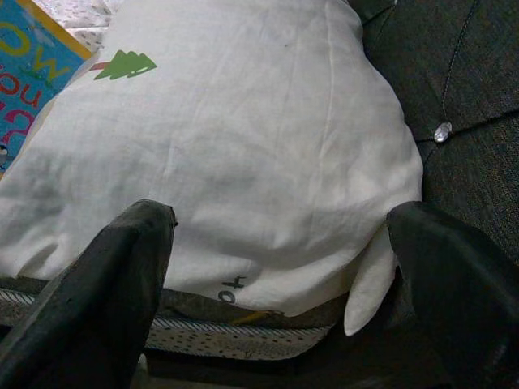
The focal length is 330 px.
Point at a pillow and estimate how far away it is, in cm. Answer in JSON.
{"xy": [243, 137], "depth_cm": 24.0}
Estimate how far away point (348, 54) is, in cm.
31.8
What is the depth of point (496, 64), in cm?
24.7
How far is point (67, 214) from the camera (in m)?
0.25
